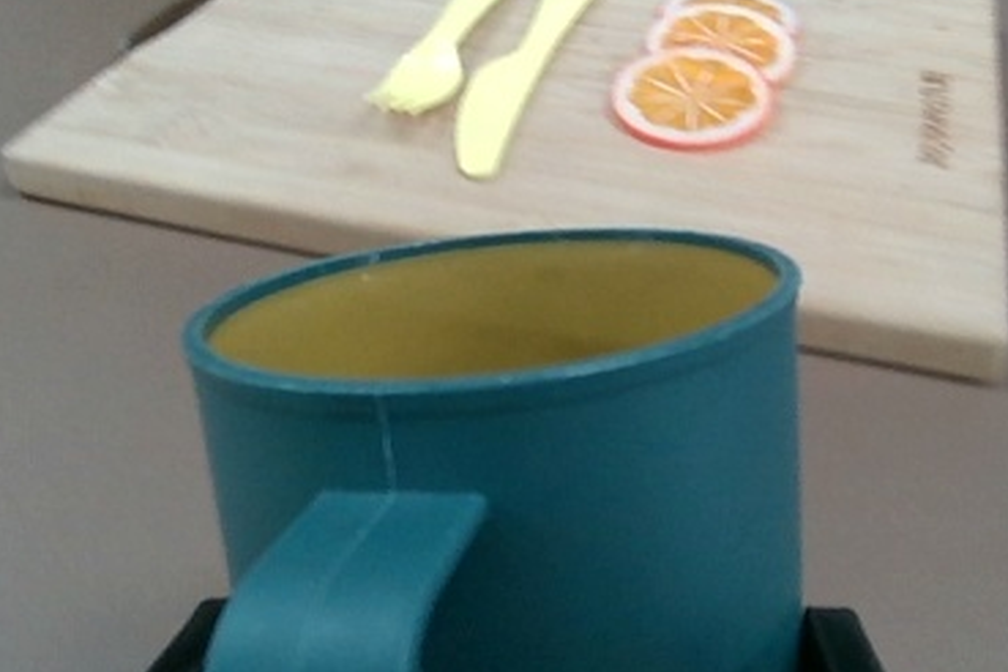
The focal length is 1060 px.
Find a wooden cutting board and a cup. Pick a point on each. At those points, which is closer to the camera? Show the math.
Wooden cutting board: pixel (233, 129), depth ≈ 37.0 cm
Cup: pixel (498, 665), depth ≈ 11.1 cm
Comparison: 11.1 < 37.0
Answer: cup
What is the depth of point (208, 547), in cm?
25.4
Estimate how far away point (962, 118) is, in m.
0.385
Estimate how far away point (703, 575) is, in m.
0.117
